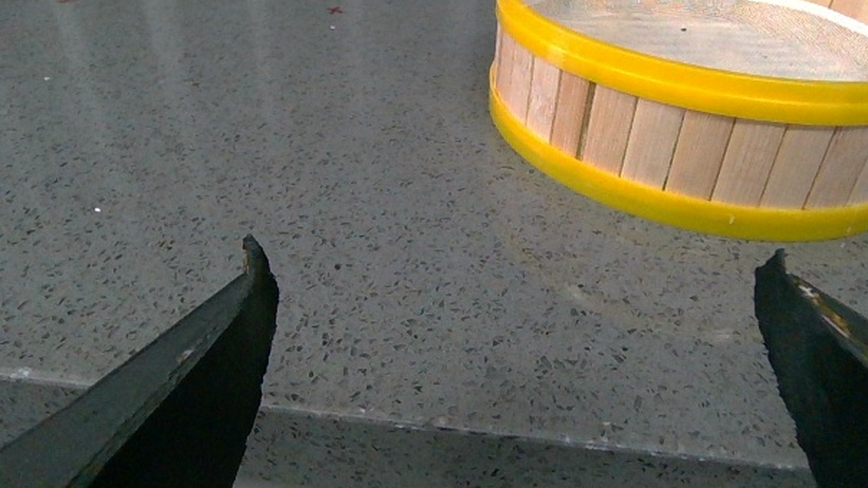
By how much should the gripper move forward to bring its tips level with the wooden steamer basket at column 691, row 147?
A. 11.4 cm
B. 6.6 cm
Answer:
A
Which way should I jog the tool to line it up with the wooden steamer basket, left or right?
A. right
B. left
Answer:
A
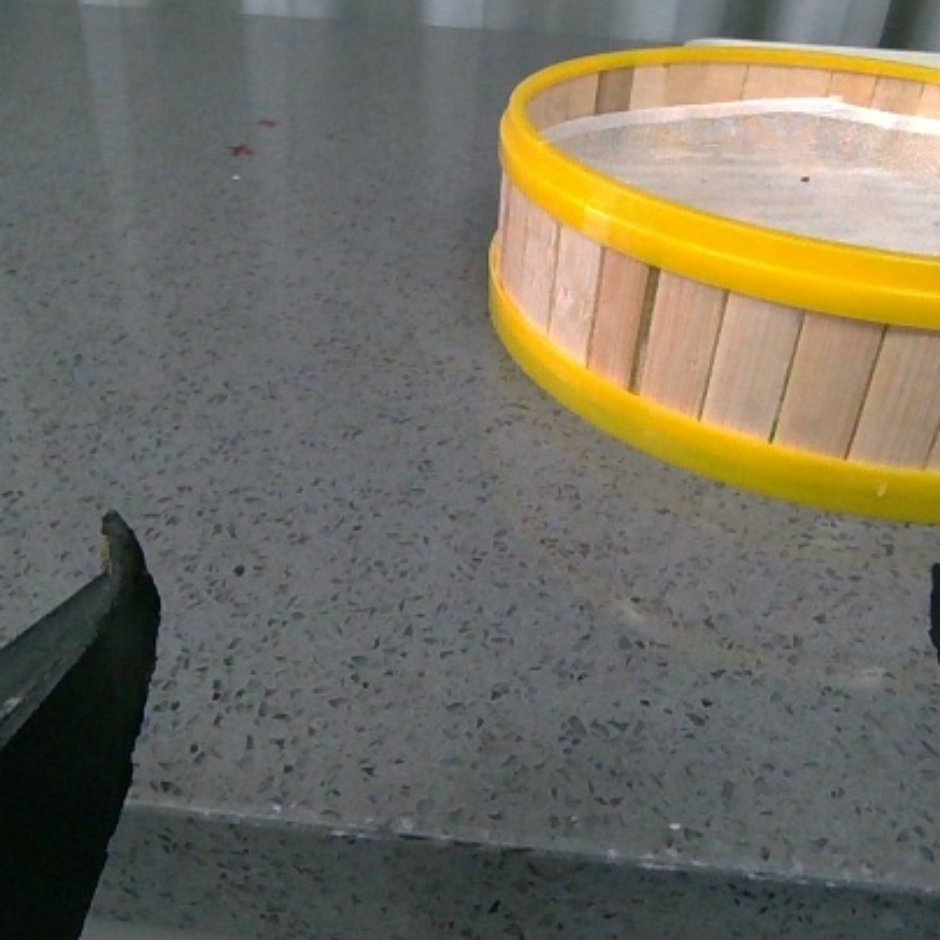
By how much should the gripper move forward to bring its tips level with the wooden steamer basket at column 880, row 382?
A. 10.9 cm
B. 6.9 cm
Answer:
A
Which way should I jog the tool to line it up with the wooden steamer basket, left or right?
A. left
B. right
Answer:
B
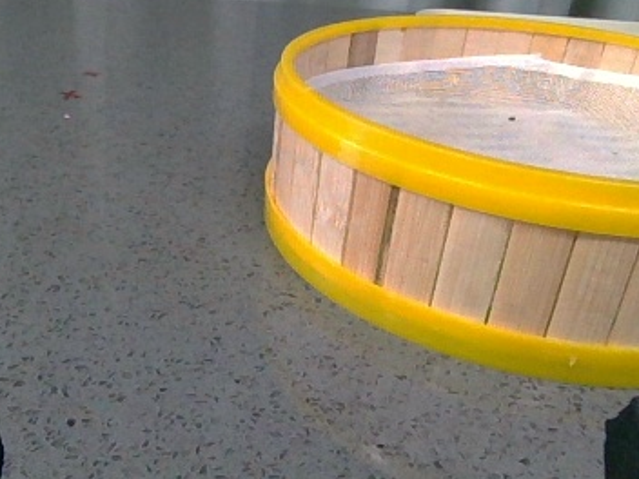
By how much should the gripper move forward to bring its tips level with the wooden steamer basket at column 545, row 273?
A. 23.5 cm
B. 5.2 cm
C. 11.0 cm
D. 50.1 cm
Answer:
C
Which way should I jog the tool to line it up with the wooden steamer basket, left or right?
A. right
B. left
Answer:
A
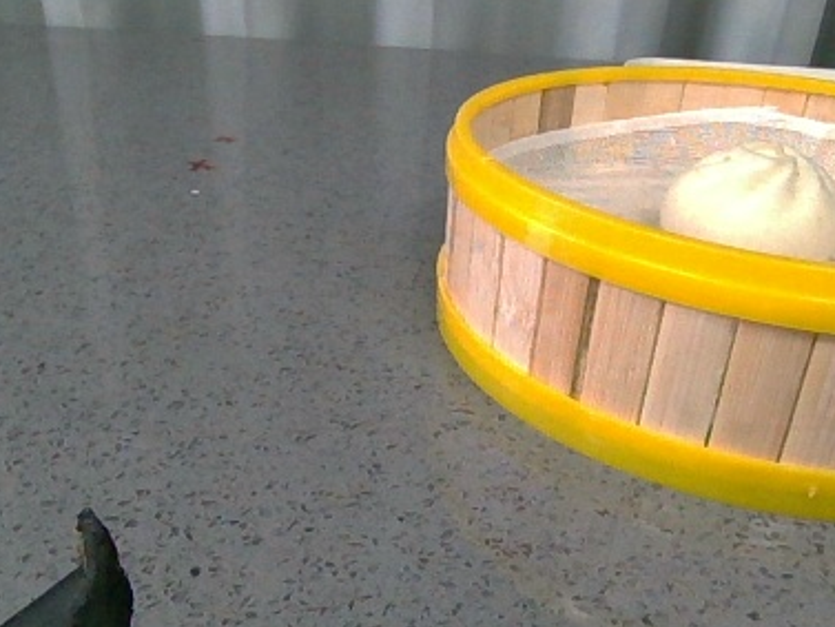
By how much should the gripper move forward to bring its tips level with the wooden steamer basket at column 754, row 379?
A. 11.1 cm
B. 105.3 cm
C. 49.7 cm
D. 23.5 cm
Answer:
A
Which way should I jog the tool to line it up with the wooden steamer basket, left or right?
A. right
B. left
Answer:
A
